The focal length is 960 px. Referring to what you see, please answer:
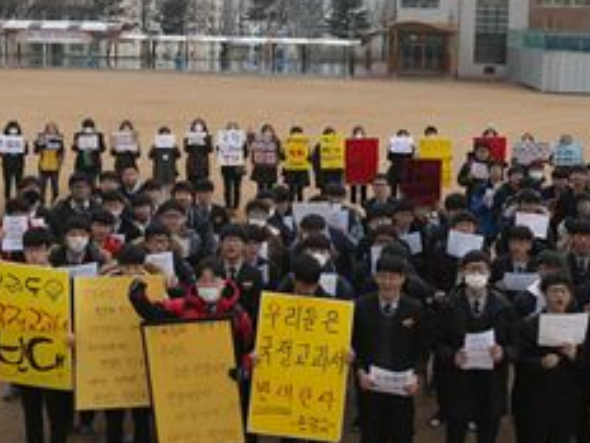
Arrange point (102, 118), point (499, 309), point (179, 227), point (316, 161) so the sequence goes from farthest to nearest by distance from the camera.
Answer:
point (102, 118) → point (316, 161) → point (179, 227) → point (499, 309)

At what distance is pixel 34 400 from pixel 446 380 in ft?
9.93

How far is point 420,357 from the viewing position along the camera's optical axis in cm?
682

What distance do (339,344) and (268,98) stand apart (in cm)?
3885

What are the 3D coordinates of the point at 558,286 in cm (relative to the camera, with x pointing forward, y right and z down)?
(657, 179, 44)

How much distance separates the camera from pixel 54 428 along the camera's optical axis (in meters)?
7.15

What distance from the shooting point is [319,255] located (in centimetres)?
735

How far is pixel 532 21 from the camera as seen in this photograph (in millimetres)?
61657

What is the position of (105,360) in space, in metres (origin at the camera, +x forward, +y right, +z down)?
(6.89, -1.35, 0.98)

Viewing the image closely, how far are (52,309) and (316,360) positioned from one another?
1.93 meters

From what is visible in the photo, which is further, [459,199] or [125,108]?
[125,108]

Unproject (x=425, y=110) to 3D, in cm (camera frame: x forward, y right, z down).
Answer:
(3899, 532, -450)

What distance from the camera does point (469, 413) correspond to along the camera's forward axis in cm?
674

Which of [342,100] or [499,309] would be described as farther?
[342,100]

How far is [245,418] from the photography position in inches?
275

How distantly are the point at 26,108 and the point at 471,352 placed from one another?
3322 centimetres

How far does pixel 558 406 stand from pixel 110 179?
20.5 feet

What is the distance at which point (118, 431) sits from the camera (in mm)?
7132

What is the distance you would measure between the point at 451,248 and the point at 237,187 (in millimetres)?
9666

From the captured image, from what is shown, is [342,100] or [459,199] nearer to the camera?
[459,199]

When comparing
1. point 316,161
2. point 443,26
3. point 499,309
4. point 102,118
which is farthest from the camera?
point 443,26

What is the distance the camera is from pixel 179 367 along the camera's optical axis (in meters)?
6.68

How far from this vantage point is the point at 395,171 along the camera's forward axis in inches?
713
